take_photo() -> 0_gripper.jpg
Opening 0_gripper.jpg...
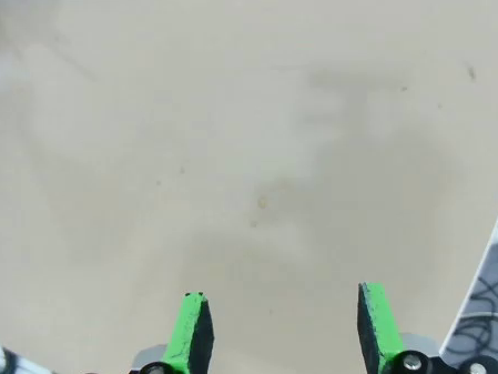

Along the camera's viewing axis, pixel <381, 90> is 13.0 inches out.
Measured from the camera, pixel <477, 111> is 12.6 inches away.
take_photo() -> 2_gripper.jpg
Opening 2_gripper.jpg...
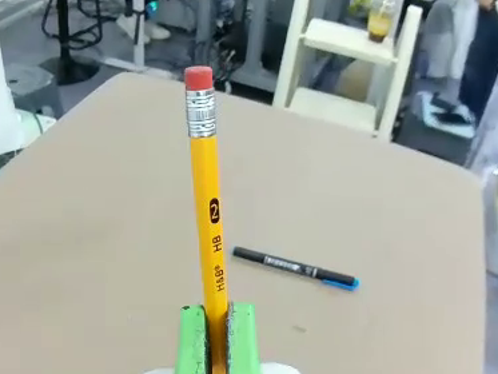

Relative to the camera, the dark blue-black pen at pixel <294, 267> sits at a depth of 18.8 inches.
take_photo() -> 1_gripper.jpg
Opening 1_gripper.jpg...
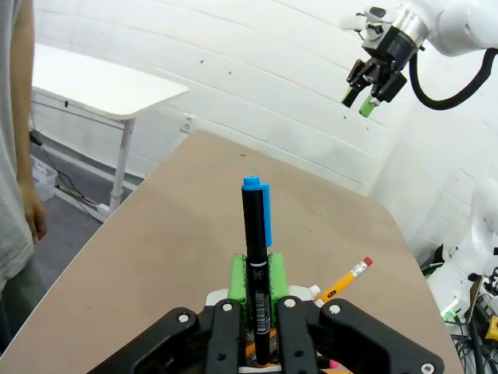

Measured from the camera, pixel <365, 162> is 66.0 inches away.
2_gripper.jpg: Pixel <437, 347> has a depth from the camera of 16.8 inches.
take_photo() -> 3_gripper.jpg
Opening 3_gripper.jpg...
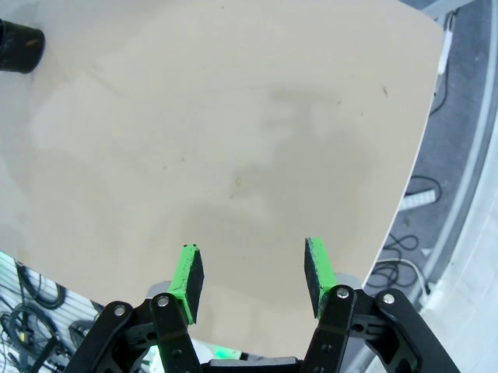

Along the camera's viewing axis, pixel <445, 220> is 50.4 inches out.
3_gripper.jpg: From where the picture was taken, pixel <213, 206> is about 14.6 inches away.
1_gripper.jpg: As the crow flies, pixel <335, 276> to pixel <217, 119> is 54.8 inches.
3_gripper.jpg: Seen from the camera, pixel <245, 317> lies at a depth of 16.3 inches.
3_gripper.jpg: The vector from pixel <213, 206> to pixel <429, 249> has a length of 56.9 inches.
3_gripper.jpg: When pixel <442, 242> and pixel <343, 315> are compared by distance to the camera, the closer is pixel <343, 315>.
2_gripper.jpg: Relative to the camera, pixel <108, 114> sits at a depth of 26.2 inches.
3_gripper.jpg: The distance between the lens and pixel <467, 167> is 47.5 inches.
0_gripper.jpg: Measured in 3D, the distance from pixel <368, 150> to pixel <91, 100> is 10.3 inches.
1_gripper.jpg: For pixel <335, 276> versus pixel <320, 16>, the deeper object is pixel <320, 16>.
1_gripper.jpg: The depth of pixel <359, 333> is 3.2 inches.
